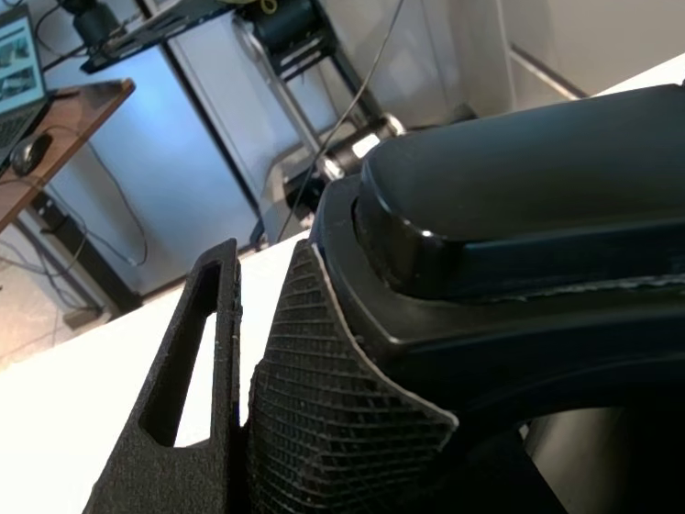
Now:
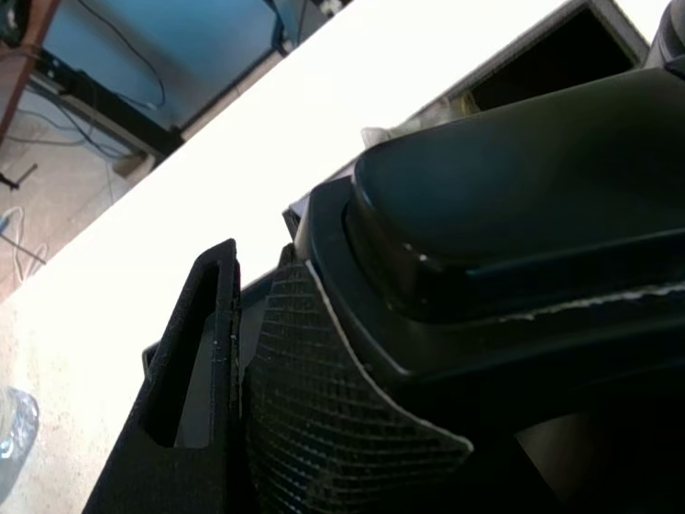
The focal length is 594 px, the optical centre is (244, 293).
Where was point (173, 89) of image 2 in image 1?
[151, 255]
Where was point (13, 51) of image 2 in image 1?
[19, 179]
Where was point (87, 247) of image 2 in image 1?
[53, 365]
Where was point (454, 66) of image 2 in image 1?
hidden
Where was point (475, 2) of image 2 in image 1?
hidden
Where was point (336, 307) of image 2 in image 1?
on the gripper
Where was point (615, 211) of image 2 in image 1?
on the gripper
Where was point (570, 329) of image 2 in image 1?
on the gripper
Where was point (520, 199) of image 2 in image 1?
on the gripper
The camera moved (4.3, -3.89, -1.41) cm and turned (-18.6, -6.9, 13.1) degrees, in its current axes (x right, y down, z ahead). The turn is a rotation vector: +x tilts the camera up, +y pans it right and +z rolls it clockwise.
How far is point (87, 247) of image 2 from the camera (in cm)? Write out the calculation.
In image 1: (53, 365)
Lens distortion: small
Without the rotation = (53, 365) rotated by (18.6, 6.9, -13.1) degrees = (128, 205)
Shift in y = 205 − 247 = -42 px
Pixels from centre = 205 − 293 = -88 px
Depth = (focal length × move down − pixels from centre × move ahead) / shift = (594 × (-3.89) − (-88) × (-1.41)) / (-42) = (-2310.66 − 124.08) / (-42) = -2434.74 / (-42) = 58.0 cm
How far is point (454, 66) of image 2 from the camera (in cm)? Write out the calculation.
In image 1: hidden, so can't triangulate
Depth ≈ 37.5 cm
